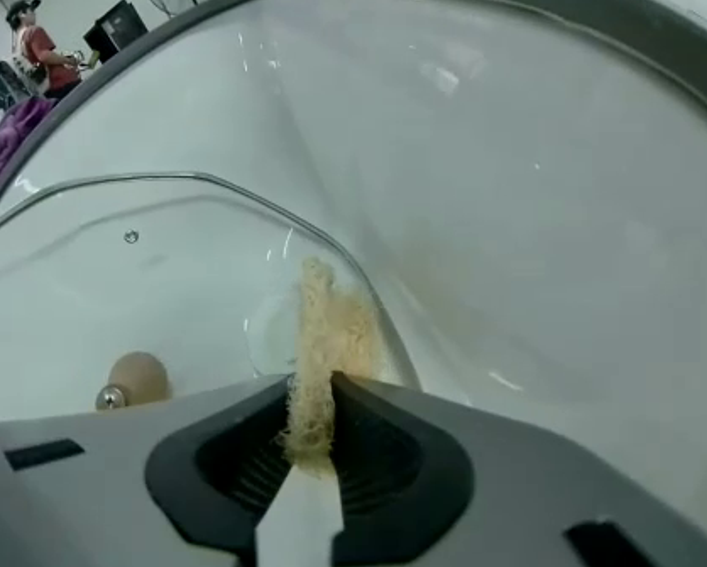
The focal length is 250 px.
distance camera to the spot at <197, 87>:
14.4 centimetres
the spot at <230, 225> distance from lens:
17.6 centimetres
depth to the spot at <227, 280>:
17.0 centimetres
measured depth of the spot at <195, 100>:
14.8 centimetres
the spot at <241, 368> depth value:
15.7 centimetres
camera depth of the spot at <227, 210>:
17.6 centimetres
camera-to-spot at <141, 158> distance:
15.2 centimetres
